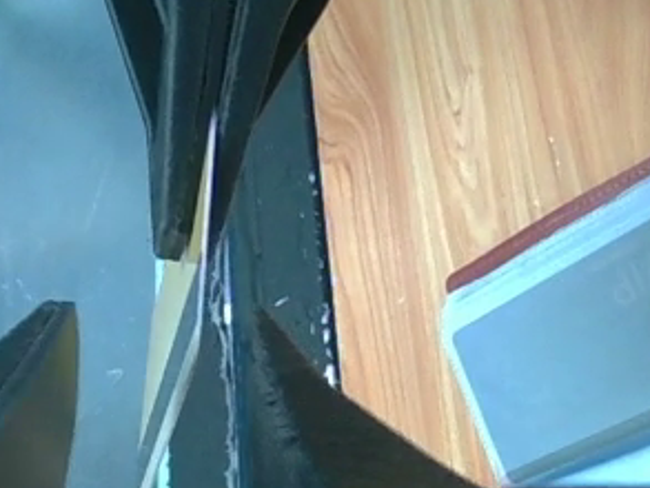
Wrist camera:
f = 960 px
For point 187,429 versus point 451,12, closer to the camera is point 451,12.
Out of point 411,384 and point 309,69, the one further from the camera is point 309,69.
The camera sees point 411,180 at a depth of 41 cm.
The straight-line distance between point 187,429 and point 411,384 is 14 cm.
Looking through the camera, point 500,34 is about 39 cm away.
The depth of point 380,29 is 44 cm.
Going straight from point 309,69 to point 411,180 covers 10 cm.
The straight-line distance between point 500,34 and point 380,29 is 7 cm.
